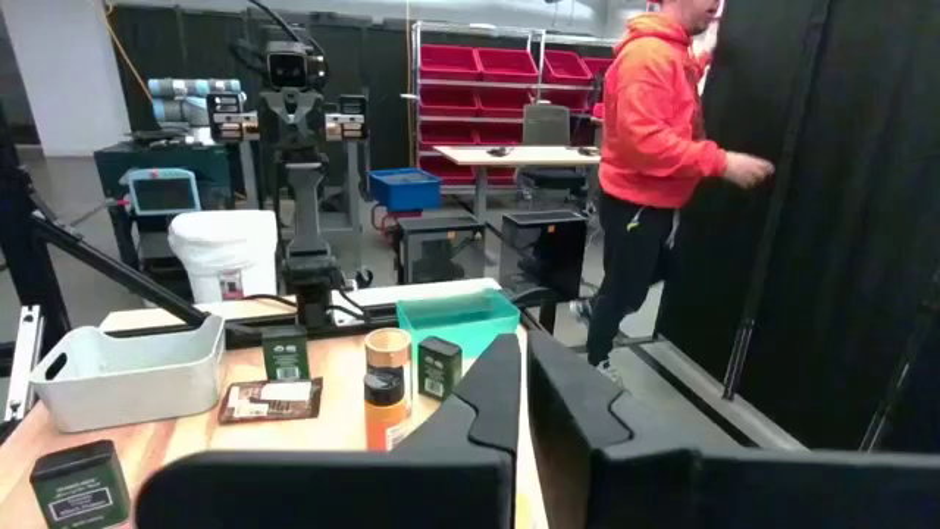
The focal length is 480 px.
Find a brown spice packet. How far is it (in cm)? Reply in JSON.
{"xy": [266, 398], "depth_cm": 63.7}
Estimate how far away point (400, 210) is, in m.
3.168
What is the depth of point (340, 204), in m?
3.174
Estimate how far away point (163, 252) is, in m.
2.443
